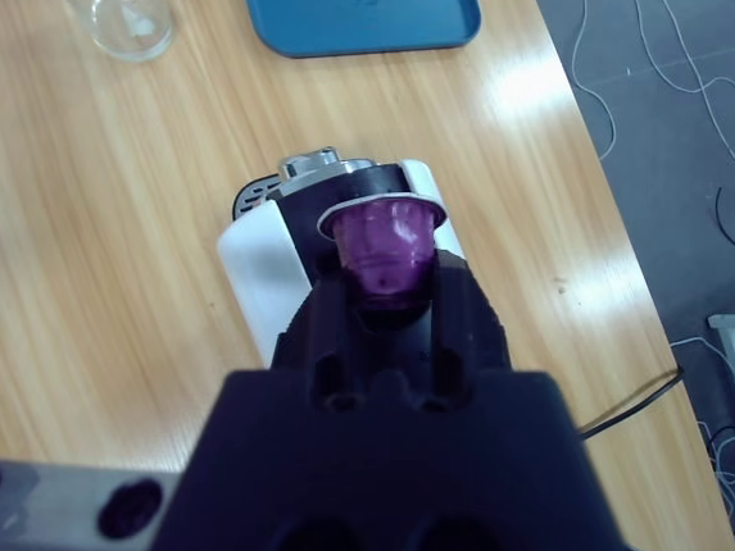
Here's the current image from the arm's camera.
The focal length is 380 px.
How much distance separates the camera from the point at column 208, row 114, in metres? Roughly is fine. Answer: 0.35
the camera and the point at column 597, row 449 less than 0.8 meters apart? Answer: Yes.
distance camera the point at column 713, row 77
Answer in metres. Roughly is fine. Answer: 1.58
